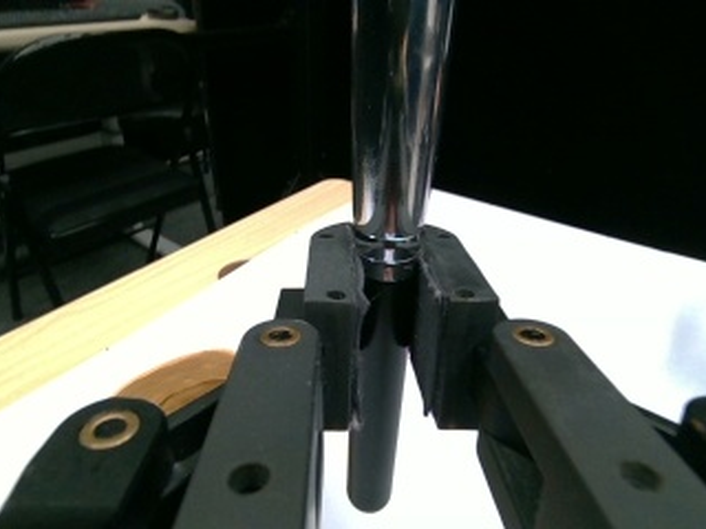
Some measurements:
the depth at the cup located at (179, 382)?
about 216 millimeters
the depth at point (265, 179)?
about 1459 millimeters
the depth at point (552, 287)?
about 411 millimeters
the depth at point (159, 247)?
about 1650 millimeters
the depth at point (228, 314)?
about 364 millimeters
